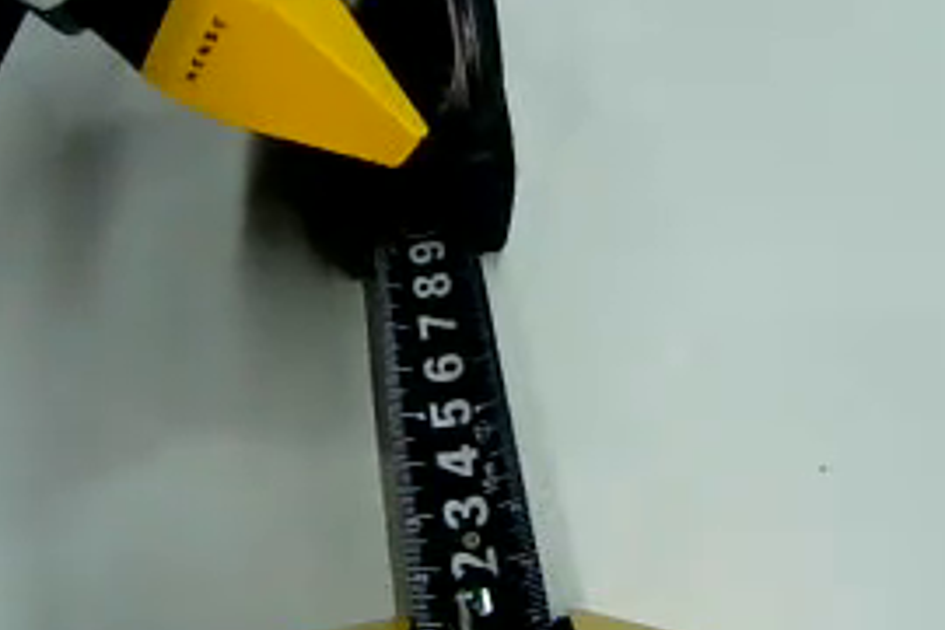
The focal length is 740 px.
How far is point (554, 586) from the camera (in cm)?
12.8
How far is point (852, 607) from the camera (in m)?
0.118
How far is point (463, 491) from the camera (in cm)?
12.8
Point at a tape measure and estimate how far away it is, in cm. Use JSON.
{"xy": [467, 565], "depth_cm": 12.0}
